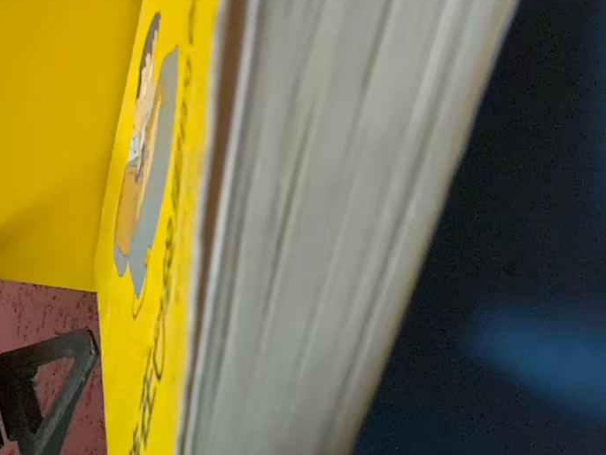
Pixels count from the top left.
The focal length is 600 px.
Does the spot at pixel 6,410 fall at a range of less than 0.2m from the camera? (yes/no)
No
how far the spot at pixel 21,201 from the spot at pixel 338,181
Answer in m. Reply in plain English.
The Euclidean distance from the spot at pixel 21,201 to the spot at pixel 338,181 measures 0.224m.
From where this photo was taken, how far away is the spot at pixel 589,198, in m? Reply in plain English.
From the lens, the spot at pixel 589,198 is about 0.084m away.
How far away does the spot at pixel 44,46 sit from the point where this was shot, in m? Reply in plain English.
The spot at pixel 44,46 lies at roughly 0.233m from the camera.
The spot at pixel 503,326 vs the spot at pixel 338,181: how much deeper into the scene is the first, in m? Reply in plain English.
Along the optical axis, the spot at pixel 503,326 is offset behind the spot at pixel 338,181 by 0.037m.
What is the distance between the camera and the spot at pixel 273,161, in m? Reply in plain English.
The estimated depth of the spot at pixel 273,161 from the camera is 0.053m.
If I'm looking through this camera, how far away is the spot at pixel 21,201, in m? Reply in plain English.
The spot at pixel 21,201 lies at roughly 0.241m from the camera.
